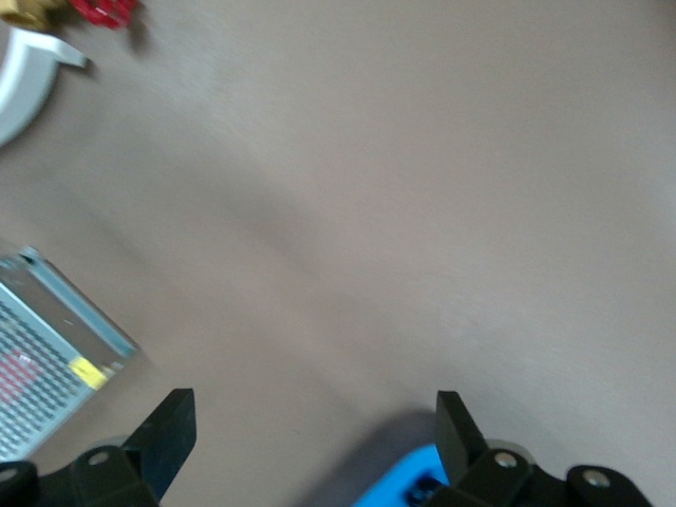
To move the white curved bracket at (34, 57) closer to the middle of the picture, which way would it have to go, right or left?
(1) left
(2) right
(2)
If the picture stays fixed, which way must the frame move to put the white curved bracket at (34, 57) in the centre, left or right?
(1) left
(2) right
(1)
